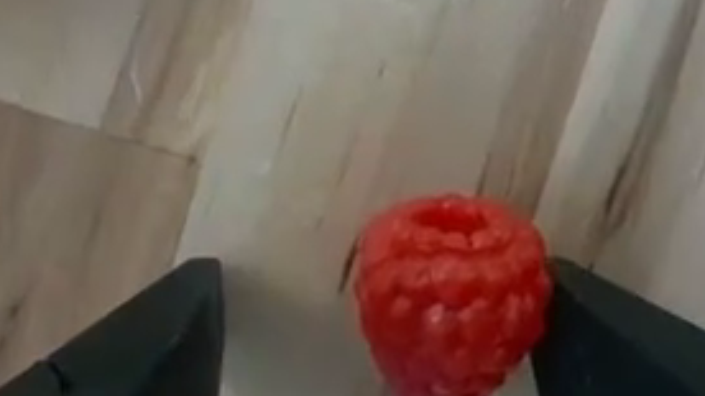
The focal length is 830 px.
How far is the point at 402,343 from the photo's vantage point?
97mm

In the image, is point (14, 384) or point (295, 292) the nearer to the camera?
point (14, 384)

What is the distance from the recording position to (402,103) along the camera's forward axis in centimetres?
10.9

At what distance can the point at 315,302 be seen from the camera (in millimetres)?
112

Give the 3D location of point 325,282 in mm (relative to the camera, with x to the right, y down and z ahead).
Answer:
(-4, 11, 112)

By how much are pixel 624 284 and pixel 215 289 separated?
5.6cm

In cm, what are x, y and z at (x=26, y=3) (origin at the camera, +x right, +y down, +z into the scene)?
(-4.2, -2.5, 10.4)

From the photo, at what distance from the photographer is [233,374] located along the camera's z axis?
0.11 metres

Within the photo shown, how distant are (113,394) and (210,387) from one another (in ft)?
0.09

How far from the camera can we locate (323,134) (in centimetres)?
10.9

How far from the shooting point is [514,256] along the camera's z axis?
0.318 ft

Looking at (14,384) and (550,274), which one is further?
(550,274)

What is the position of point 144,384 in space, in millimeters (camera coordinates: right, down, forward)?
(-18, 16, 70)

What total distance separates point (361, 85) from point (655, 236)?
4.5 cm

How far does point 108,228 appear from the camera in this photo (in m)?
0.11

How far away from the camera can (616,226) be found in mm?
113

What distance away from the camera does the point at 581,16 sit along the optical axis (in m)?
0.11

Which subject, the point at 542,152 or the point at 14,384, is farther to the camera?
the point at 542,152

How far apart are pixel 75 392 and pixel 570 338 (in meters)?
0.05

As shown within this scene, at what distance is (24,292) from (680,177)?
8.9 centimetres
